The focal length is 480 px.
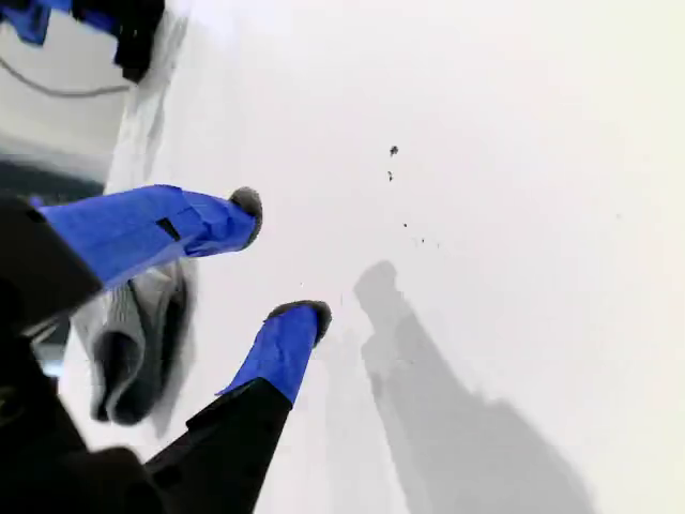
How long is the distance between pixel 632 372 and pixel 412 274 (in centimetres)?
6.0

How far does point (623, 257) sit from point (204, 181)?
23.3cm

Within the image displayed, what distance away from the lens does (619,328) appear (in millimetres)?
90

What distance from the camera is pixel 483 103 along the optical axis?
0.421ft

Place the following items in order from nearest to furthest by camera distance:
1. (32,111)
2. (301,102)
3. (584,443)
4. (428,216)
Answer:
(584,443), (428,216), (301,102), (32,111)

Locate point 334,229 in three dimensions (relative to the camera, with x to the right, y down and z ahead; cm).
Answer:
(-0.4, -0.9, 16.8)

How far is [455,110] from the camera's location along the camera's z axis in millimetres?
135

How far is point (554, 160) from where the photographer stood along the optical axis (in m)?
0.108

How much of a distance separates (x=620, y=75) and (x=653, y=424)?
6.9 cm

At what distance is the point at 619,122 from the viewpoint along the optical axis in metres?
0.099

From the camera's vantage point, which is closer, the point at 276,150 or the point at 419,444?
the point at 419,444

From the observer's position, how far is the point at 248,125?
0.806 ft

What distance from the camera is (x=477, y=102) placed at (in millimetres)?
130

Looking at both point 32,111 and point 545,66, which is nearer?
point 545,66

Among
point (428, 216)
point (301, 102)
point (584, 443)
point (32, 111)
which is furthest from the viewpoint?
point (32, 111)

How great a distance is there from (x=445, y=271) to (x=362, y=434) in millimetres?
51

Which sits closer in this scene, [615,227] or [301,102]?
[615,227]

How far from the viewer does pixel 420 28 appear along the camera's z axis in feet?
0.509

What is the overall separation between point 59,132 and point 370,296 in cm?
92.0

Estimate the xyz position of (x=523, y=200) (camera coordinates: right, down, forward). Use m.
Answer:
(0.041, -0.013, 0.112)

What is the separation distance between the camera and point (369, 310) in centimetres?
14.5

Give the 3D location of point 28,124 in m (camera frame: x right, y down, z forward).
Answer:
(-0.547, -0.226, 0.833)

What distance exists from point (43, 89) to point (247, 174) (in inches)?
30.93
